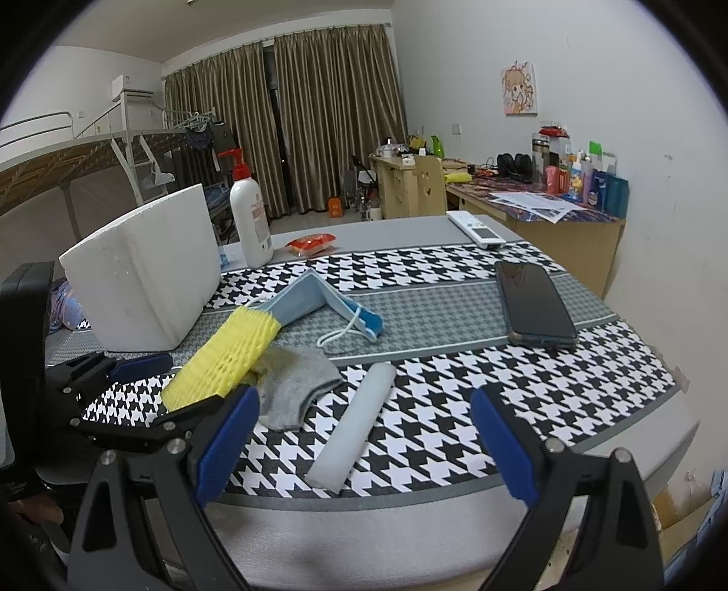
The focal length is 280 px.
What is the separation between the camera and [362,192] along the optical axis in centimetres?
298.1

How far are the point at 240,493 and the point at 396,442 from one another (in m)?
0.109

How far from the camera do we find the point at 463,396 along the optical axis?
0.625ft

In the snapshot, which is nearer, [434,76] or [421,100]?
[434,76]

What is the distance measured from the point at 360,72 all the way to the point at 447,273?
374.4 centimetres

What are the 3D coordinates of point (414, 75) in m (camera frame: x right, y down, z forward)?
(0.546, -2.559, 2.206)

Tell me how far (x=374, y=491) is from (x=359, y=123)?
12.479ft

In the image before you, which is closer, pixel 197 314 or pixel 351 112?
pixel 197 314

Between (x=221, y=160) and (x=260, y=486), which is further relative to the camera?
(x=221, y=160)

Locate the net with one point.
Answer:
[223, 355]

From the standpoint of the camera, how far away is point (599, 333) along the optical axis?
218mm

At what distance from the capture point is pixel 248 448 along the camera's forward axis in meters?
0.167

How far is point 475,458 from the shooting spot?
5.84 inches

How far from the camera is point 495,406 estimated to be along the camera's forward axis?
93 millimetres

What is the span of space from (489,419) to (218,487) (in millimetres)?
98

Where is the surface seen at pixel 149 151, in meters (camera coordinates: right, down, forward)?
(-1.629, -1.198, 1.368)

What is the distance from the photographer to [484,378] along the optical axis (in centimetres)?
20.1

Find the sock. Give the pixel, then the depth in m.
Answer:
(291,387), 0.200 m

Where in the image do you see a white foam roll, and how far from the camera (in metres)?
(355, 428), 0.168 metres

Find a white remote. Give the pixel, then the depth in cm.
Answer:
[476, 227], 43.8 cm

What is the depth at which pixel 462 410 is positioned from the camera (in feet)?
0.592

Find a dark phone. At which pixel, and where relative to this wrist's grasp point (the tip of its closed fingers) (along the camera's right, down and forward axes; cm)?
(532, 304), offset (17.2, -4.2, 12.2)
